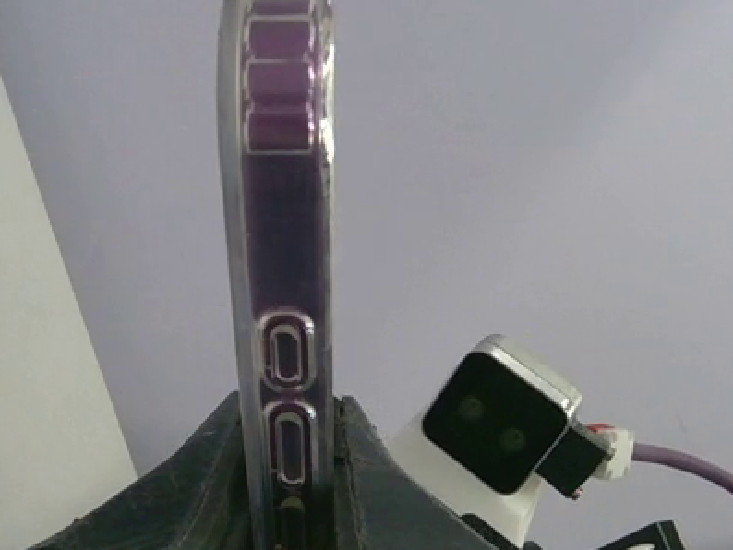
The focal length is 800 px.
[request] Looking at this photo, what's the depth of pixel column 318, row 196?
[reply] 8.4 centimetres
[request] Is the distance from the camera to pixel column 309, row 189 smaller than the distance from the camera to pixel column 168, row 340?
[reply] yes
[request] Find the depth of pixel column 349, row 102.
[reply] 77.8 centimetres
